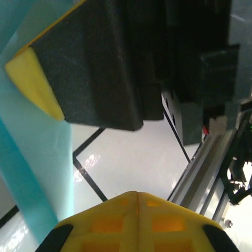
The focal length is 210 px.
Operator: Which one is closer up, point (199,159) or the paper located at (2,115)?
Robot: paper located at (2,115)
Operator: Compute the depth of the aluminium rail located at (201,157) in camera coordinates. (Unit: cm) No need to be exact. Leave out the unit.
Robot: 25
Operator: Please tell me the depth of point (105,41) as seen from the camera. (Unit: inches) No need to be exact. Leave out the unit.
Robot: 3
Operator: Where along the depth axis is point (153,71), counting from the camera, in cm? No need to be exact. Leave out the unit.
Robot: 9
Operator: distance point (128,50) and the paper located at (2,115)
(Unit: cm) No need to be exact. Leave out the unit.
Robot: 8
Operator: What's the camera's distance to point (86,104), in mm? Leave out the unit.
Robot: 90
